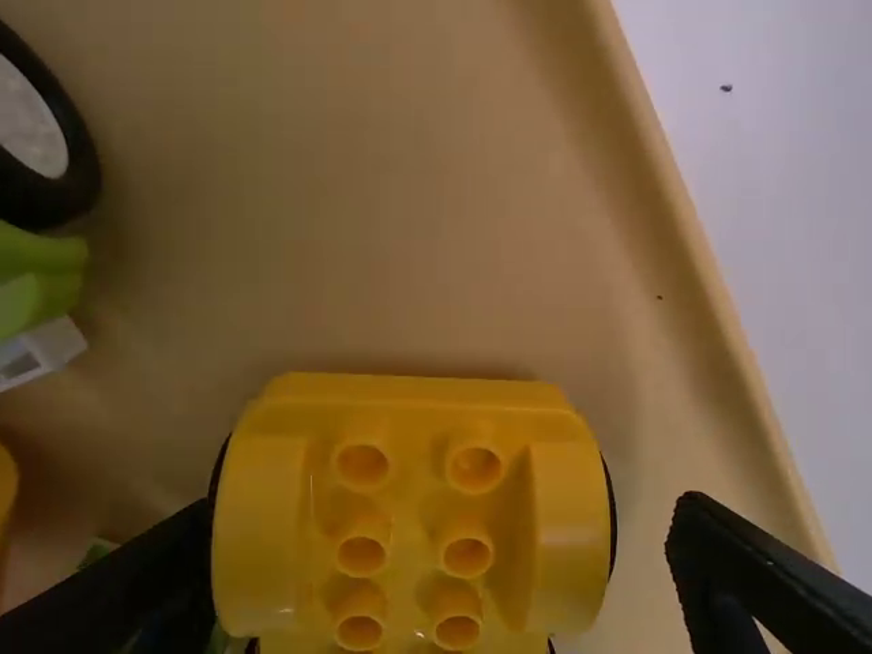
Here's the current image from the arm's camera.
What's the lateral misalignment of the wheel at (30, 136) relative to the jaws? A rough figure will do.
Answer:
Probably 5 cm to the left.
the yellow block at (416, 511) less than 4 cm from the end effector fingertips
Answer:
Yes.
